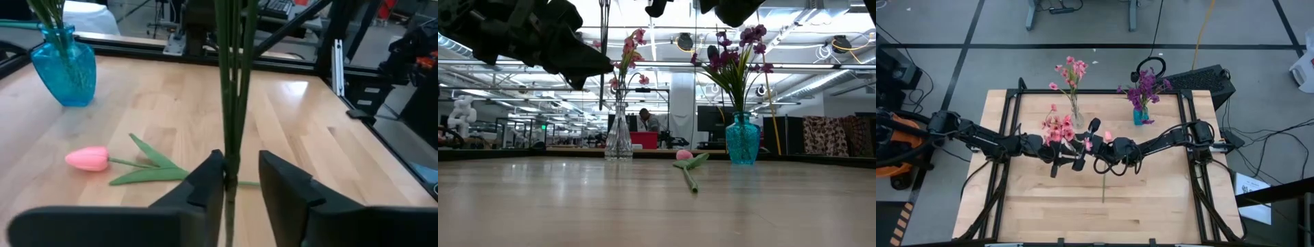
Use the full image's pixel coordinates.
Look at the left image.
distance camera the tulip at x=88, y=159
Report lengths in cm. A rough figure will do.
~26 cm

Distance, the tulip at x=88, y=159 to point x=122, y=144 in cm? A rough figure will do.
~6 cm

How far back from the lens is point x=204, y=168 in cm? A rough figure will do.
~8 cm

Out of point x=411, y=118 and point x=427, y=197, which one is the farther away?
point x=411, y=118

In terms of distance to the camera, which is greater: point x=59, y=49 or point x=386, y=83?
point x=386, y=83

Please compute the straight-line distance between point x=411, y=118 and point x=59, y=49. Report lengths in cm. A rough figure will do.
~272 cm

